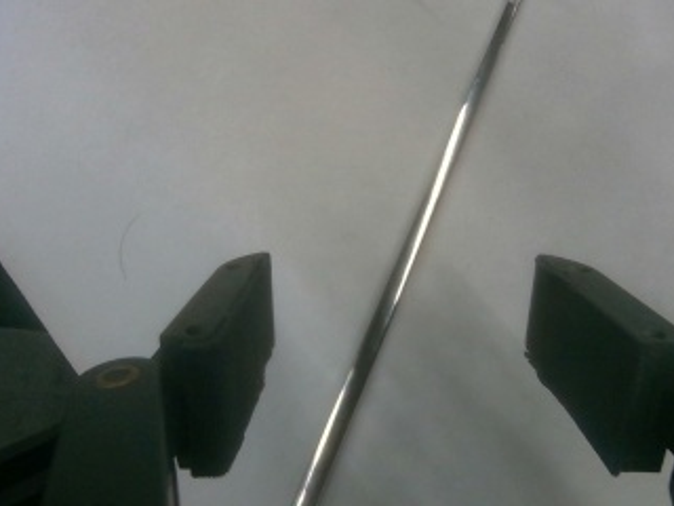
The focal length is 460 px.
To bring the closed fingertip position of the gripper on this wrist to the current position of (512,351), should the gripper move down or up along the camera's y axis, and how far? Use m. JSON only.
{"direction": "down", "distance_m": 0.021}

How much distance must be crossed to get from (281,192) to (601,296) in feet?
0.307

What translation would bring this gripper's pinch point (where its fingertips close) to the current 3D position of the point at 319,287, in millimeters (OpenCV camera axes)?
(-20, 4, 24)

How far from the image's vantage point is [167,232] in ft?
0.469

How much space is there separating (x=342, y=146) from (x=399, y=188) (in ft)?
0.072

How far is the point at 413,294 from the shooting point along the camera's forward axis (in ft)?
0.435

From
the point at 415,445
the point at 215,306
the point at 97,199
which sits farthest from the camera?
the point at 97,199

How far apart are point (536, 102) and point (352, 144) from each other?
5.8cm

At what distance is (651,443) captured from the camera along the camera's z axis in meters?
0.067

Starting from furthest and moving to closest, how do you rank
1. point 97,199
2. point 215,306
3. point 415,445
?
point 97,199, point 415,445, point 215,306

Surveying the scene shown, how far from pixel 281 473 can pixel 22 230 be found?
0.110 meters

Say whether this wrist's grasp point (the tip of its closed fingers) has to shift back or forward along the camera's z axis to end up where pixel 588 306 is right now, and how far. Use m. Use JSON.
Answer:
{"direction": "back", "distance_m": 0.035}

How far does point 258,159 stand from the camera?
0.471ft

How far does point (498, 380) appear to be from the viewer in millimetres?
127

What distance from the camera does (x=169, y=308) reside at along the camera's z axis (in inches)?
5.49

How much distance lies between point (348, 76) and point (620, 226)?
0.093 metres

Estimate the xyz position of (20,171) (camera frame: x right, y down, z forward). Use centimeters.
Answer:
(-10.2, -2.6, 15.2)

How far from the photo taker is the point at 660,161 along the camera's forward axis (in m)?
0.130

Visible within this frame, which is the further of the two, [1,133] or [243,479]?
[1,133]

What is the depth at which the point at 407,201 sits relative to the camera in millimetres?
137

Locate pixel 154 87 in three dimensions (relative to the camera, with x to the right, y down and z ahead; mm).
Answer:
(-59, -54, 151)

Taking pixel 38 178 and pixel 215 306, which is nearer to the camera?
pixel 215 306

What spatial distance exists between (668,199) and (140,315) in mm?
160

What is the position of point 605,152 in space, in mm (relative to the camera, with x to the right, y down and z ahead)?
(80, -30, 132)

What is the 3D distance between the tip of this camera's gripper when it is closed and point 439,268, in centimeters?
2.6

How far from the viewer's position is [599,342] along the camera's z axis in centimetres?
7.4

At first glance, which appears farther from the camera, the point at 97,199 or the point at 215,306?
the point at 97,199
